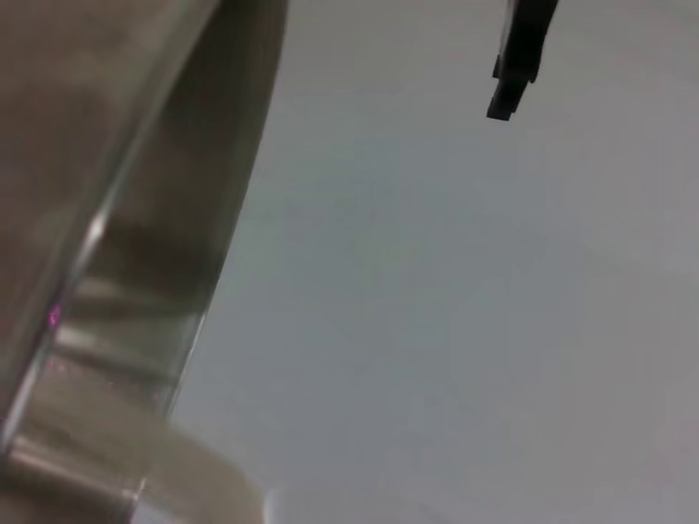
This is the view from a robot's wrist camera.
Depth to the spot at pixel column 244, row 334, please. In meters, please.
About 0.418 m
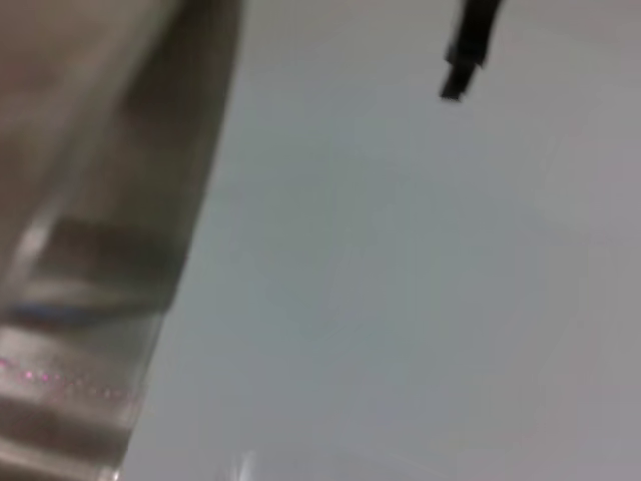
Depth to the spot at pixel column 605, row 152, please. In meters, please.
About 0.442 m
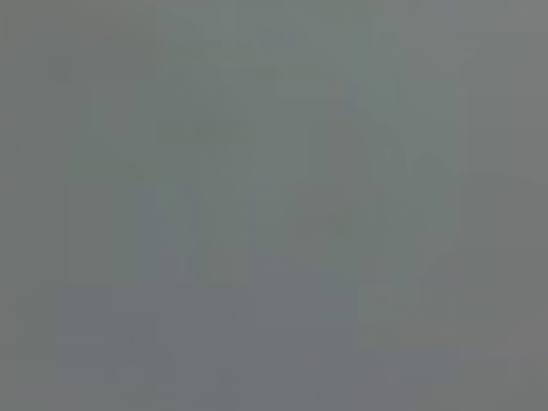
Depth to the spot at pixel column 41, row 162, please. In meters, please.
About 0.425 m
